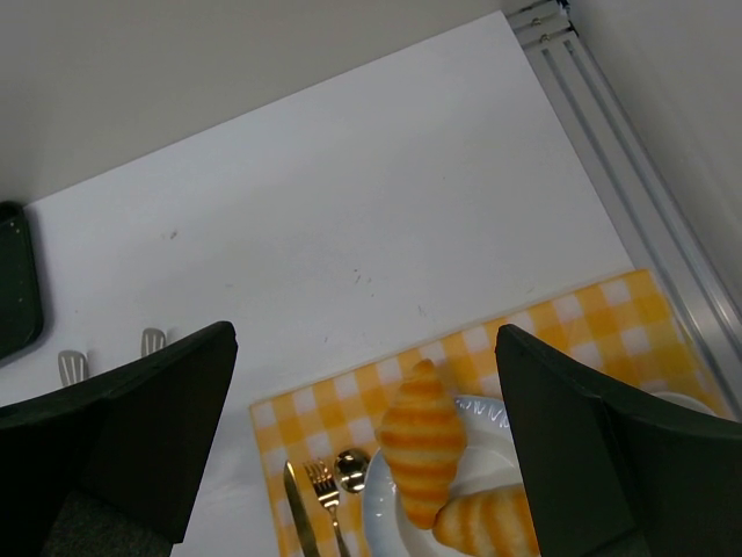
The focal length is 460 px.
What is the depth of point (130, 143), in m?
0.633
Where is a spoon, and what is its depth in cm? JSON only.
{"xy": [351, 463], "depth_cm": 47.4}
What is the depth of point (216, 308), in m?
0.576
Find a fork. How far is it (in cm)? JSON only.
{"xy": [318, 470], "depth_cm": 48.8}
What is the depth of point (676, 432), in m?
0.061
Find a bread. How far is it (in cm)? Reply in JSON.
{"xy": [421, 434], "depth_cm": 40.0}
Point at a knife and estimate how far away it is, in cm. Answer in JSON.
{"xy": [303, 522], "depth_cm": 47.8}
